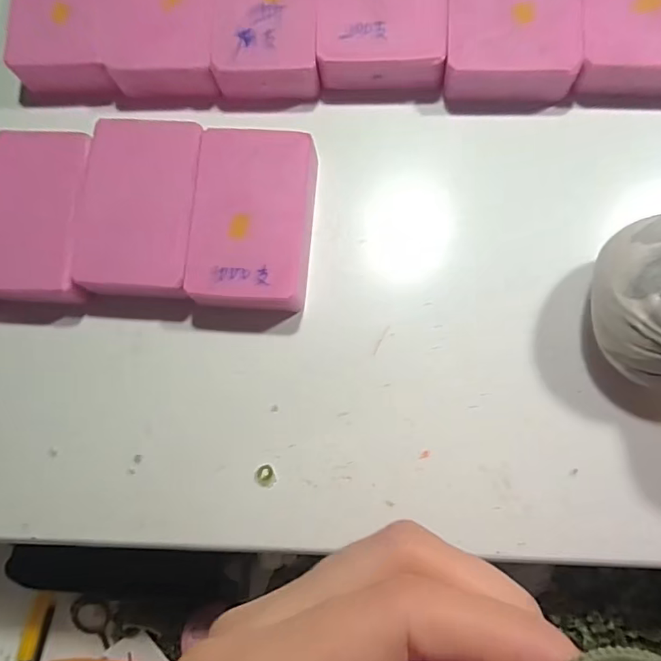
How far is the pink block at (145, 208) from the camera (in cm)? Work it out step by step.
Opposite edges: (145, 120), (126, 295)
True span ~ 7.2 cm
Span in pixels = sqrt((145 - 126)**2 + (295 - 120)**2) = 176 px
Focal length ~ 520 px
Distance = focal length * true span / span in pixels = 520 * 7.2 / 176 = 21.3 cm
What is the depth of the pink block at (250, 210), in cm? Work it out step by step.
Opposite edges: (250, 129), (250, 310)
True span ~ 7.3 cm
Span in pixels = 310 - 129 = 181 px
Distance = focal length * true span / span in pixels = 520 * 7.3 / 181 = 21.0 cm
